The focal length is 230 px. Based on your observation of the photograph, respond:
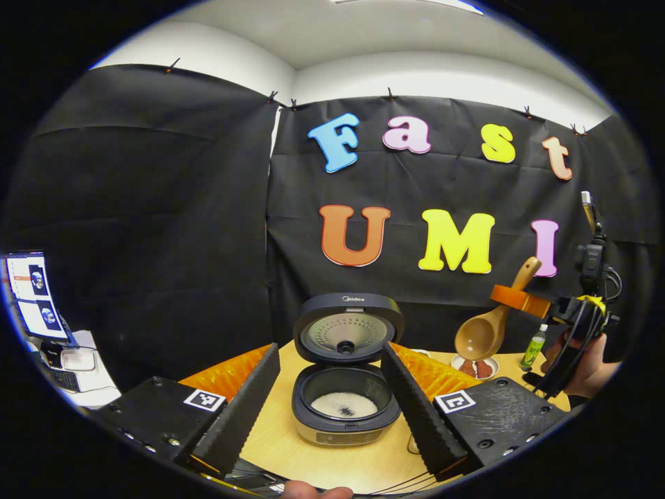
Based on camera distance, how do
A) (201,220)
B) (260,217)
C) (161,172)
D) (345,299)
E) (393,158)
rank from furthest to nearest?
1. (260,217)
2. (393,158)
3. (201,220)
4. (161,172)
5. (345,299)

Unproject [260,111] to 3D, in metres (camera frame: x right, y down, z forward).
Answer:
(-0.383, -0.821, 0.911)

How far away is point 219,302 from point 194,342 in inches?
9.68

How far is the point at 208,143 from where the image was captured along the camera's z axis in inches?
28.81

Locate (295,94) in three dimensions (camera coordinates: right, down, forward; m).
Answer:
(-0.247, -1.133, 1.083)

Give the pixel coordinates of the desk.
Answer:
(285, 444)

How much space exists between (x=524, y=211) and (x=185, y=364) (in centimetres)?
166.7

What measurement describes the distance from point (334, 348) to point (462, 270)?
676 mm

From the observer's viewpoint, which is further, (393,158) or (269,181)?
(269,181)

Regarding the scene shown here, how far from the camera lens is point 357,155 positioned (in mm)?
950

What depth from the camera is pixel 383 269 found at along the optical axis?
94.3 cm

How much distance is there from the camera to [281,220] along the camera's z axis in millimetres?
1047

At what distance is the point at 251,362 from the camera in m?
0.111

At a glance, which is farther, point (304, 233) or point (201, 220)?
point (304, 233)

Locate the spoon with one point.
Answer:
(486, 333)

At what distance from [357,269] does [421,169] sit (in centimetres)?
58.7

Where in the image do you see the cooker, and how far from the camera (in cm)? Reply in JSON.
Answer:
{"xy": [343, 408], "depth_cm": 39.9}

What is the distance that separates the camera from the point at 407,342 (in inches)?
35.32

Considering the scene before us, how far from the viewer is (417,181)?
0.878 meters

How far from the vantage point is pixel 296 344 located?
0.430m

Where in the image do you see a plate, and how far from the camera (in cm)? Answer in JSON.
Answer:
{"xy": [475, 366], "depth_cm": 54.3}
